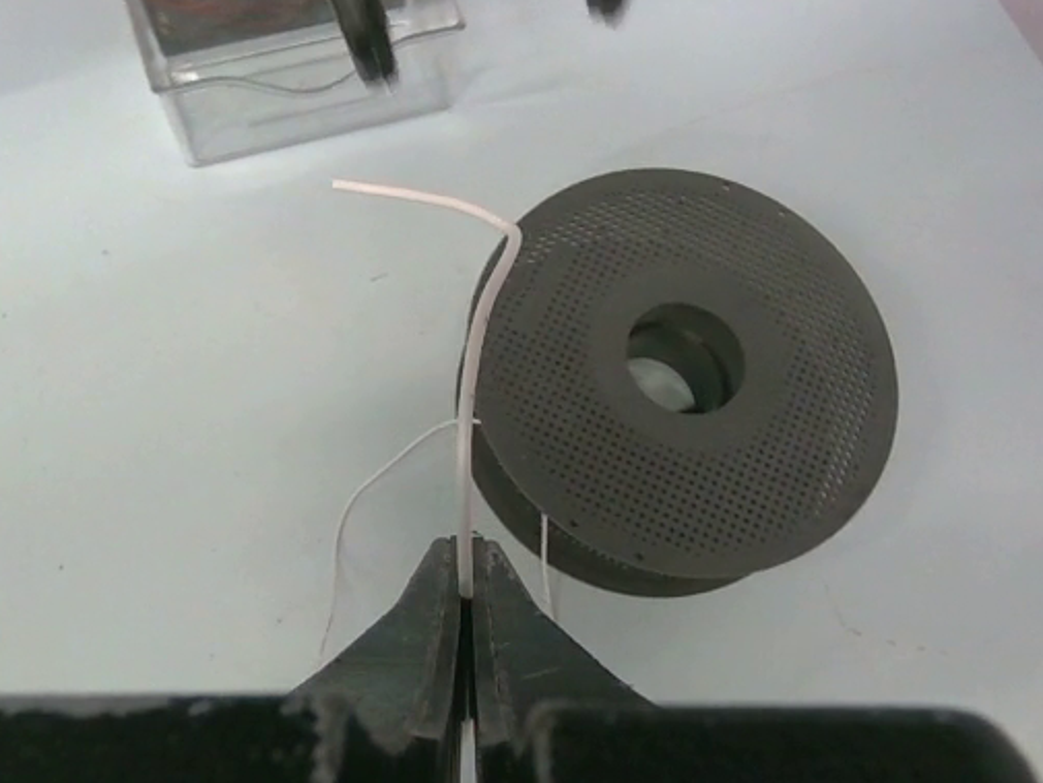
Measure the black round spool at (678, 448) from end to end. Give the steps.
Physical size ≈ 20.4 cm
Endpoints: (654, 593), (723, 180)
Size in pixels = √((723 - 654)² + (593 - 180)²) = 419 px
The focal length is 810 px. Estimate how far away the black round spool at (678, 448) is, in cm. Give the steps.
Distance from the camera = focal length · physical size / size in pixels = 810 · 20.4 / 419 = 39.4 cm
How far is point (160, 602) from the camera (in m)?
0.37
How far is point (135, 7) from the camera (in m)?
0.41
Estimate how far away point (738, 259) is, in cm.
38.0
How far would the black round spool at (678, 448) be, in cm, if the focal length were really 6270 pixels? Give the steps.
Distance from the camera = focal length · physical size / size in pixels = 6270 · 20.4 / 419 = 305.3 cm
